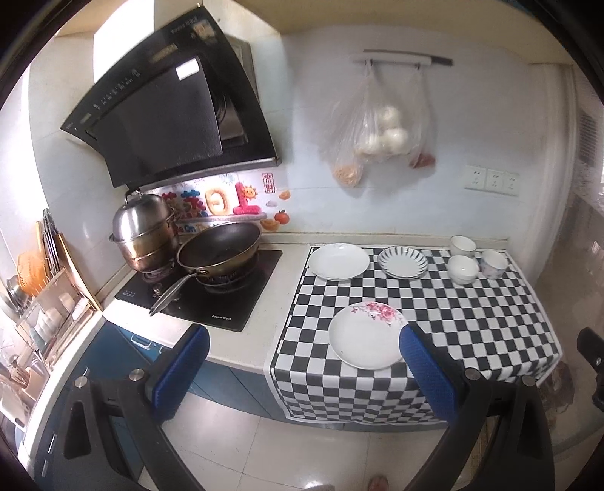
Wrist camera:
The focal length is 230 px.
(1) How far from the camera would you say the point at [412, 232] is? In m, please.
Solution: Its depth is about 0.739 m.
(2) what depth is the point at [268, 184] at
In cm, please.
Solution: Looks like 75.3 cm.
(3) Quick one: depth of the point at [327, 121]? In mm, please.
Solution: Close to 561 mm.
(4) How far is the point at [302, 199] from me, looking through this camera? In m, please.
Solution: 0.762 m, roughly.
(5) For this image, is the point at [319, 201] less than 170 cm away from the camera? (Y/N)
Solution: Y
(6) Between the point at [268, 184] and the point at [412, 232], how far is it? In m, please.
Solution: 0.524 m
